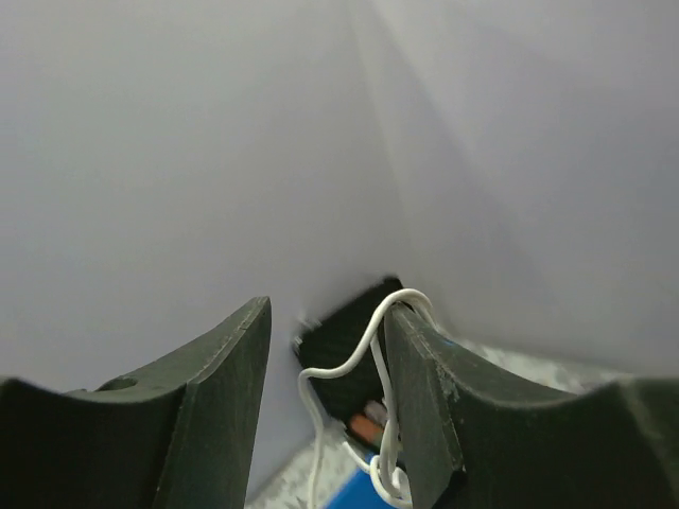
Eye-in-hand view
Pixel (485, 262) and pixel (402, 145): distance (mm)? 326
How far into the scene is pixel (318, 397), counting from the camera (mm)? 863
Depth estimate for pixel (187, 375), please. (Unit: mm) 79
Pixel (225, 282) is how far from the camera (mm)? 745
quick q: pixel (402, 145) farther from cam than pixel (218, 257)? Yes.
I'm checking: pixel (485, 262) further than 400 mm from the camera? Yes.
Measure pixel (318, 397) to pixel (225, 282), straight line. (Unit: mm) 317
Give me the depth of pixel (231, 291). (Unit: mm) 756
